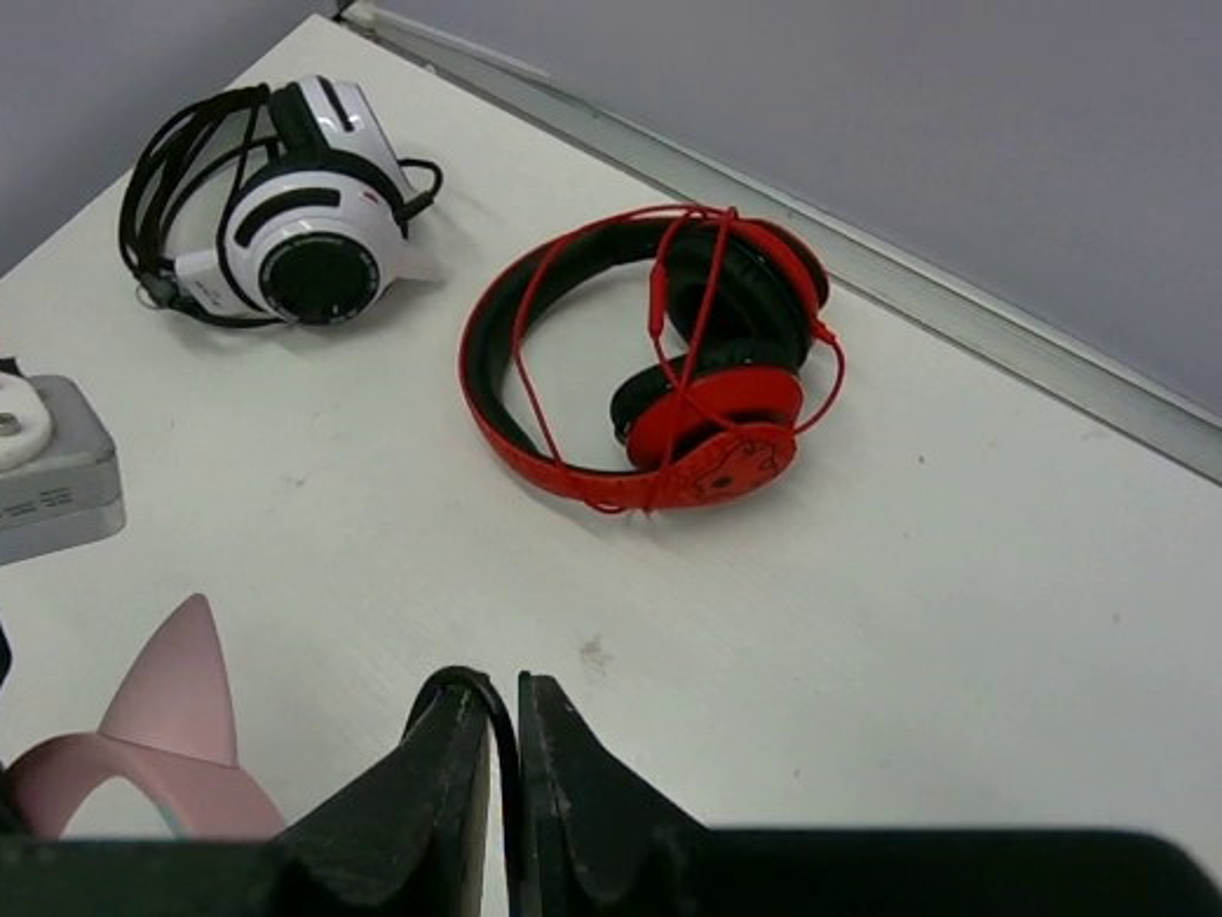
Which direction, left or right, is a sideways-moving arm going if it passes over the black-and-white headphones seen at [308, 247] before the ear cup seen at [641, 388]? right
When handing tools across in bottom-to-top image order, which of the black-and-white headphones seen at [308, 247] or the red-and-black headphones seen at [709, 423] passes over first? the red-and-black headphones
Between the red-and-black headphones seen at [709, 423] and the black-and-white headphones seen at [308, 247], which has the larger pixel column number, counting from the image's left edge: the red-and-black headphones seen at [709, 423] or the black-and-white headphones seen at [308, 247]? the red-and-black headphones
